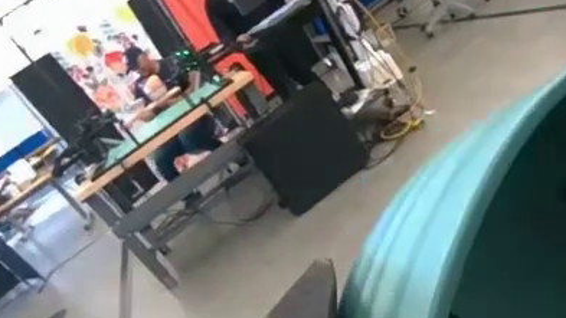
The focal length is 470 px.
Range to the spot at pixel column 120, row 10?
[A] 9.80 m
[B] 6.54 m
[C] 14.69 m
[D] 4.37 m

D

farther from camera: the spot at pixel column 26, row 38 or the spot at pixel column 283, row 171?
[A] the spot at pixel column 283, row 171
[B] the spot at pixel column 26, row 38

B

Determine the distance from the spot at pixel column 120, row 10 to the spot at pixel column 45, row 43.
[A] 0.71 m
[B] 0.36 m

A

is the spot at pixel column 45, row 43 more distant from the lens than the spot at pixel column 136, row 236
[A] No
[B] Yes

B

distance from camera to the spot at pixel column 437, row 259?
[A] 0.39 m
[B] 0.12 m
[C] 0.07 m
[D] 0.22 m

C

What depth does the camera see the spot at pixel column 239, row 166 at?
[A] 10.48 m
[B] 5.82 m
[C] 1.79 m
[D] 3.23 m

D

